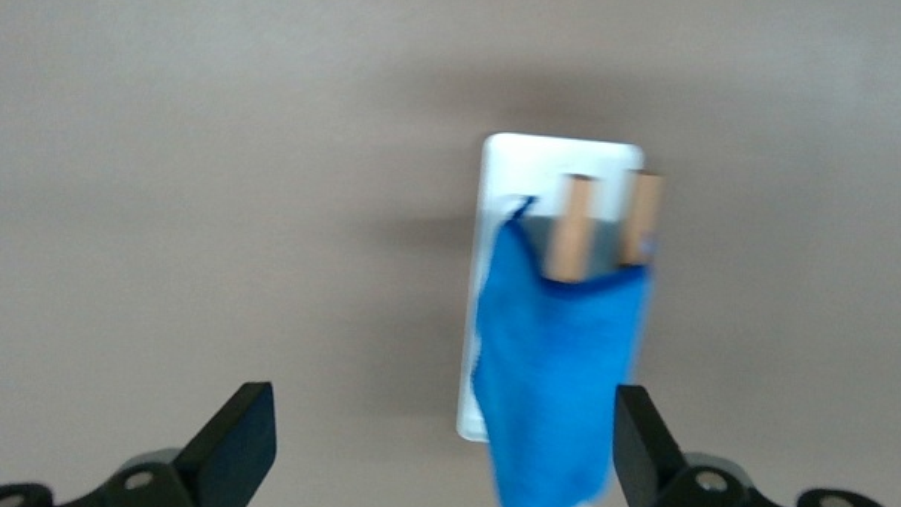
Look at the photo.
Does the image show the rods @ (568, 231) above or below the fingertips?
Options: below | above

above

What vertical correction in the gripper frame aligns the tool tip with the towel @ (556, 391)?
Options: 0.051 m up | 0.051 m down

0.051 m down

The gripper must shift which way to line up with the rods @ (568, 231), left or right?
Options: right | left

right

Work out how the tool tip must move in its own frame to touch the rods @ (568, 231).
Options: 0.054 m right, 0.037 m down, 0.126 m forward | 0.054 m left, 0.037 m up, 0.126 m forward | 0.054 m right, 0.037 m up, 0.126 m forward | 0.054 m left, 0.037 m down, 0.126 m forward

0.054 m right, 0.037 m up, 0.126 m forward

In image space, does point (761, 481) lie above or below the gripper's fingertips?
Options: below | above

below

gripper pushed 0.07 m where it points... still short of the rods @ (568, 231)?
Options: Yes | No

Yes

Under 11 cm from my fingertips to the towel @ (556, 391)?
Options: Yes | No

No

